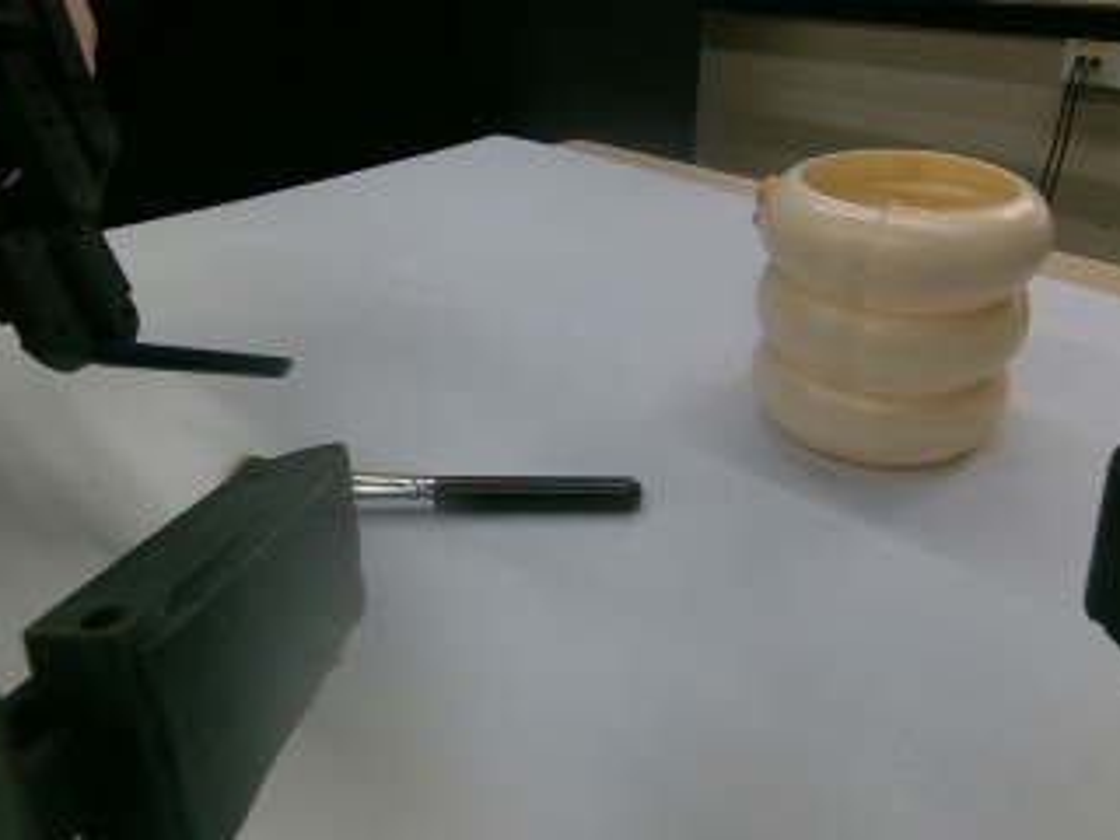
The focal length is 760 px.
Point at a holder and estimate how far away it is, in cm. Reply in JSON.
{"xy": [901, 299], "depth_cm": 24.8}
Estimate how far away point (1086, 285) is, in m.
0.477
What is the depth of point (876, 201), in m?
0.311
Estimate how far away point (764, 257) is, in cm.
47.3
